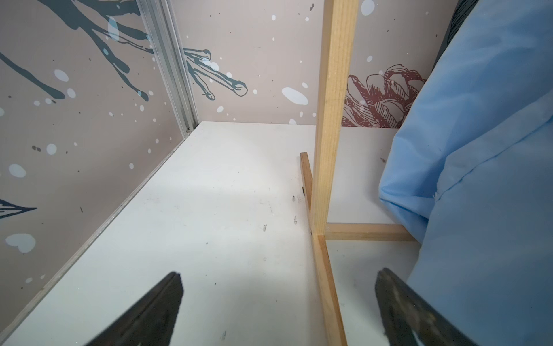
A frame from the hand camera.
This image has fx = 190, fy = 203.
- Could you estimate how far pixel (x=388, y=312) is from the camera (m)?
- 0.084 metres, roughly.
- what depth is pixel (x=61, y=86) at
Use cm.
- Somewhere near 25.0 centimetres.
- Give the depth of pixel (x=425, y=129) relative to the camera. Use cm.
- I'd say 21.1 centimetres.
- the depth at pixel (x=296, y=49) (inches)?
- I'd estimate 15.9 inches.
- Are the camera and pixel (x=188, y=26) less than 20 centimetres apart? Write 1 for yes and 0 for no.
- 0
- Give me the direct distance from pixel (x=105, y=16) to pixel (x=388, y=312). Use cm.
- Straight line: 46.8 centimetres.
